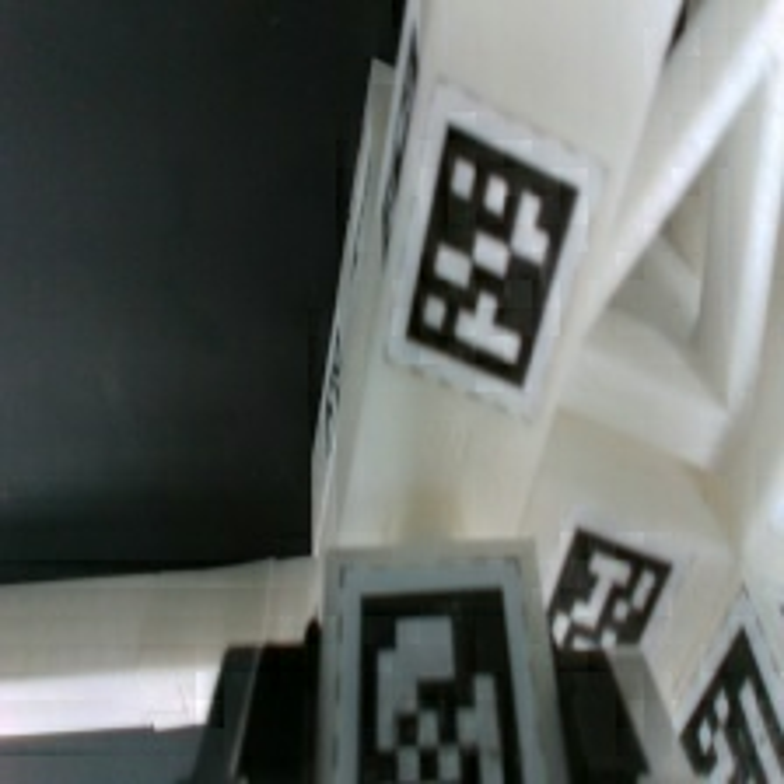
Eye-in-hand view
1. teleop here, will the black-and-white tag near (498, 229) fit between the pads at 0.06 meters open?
yes
